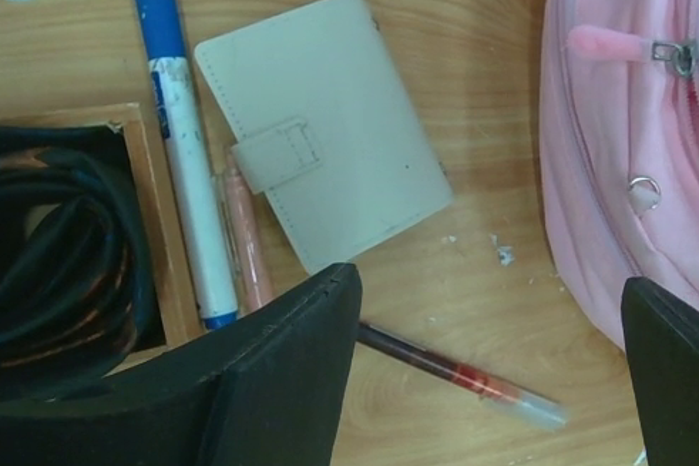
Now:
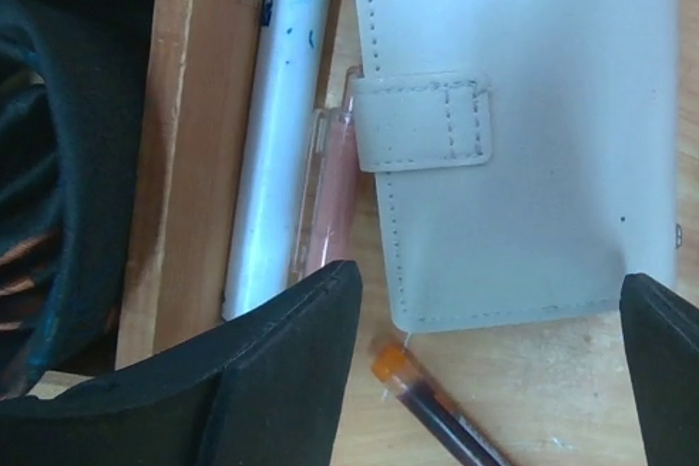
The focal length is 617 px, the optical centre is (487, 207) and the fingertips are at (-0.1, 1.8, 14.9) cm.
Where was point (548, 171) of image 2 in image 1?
[356, 155]
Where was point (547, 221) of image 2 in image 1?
[367, 182]
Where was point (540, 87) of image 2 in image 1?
[334, 114]
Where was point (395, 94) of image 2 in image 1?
[259, 144]
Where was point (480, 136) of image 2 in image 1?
[313, 150]
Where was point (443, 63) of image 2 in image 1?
[277, 118]
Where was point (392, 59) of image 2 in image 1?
[250, 126]
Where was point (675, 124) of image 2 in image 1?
[414, 111]
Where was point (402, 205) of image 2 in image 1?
[286, 204]
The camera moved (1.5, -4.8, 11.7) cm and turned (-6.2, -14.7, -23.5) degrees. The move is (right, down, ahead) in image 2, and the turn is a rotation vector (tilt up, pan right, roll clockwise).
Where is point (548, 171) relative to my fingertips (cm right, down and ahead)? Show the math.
Same point in image 1: (356, 155)
Lens distortion: small
Corrected for the turn = (356, 155) rotated by (6.2, 14.7, 23.5) degrees = (556, 74)
Parallax in y = 74 - 171 = -97 px
Pixels from centre = 74 - 207 = -133 px
Depth = (focal length · move down - pixels from centre · move ahead) / parallax = (617 · (-4.8) - (-133) · 11.7) / (-97) = (-2961.6 - (-1556.1)) / (-97) = -1405.5 / (-97) = 14.5 cm
Right of the camera = (x - centre x) · depth / focal length = (548 - 487) · 14.5 / 617 = 1.4 cm
Down from the camera = (y - centre y) · depth / focal length = (171 - 207) · 14.5 / 617 = -0.8 cm
Offset = (right, down, depth) - fingertips = (1.4, -0.8, 14.5) - (-0.1, 1.8, 14.9) = (1.5, -2.6, -0.4) cm
Between the fingers? no
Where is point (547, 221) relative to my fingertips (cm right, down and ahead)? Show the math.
Same point in image 1: (367, 182)
Lens distortion: small
Corrected for the turn = (367, 182) rotated by (6.2, 14.7, 23.5) degrees = (556, 103)
Parallax in y = 103 - 221 = -118 px
Pixels from centre = 103 - 207 = -104 px
Depth = (focal length · move down - pixels from centre · move ahead) / parallax = (617 · (-4.8) - (-104) · 11.7) / (-118) = (-2961.6 - (-1216.8)) / (-118) = -1744.8 / (-118) = 14.8 cm
Right of the camera = (x - centre x) · depth / focal length = (547 - 487) · 14.8 / 617 = 1.4 cm
Down from the camera = (y - centre y) · depth / focal length = (221 - 207) · 14.8 / 617 = 0.3 cm
Offset = (right, down, depth) - fingertips = (1.4, 0.3, 14.8) - (-0.1, 1.8, 14.9) = (1.5, -1.5, -0.1) cm
Between the fingers? maybe
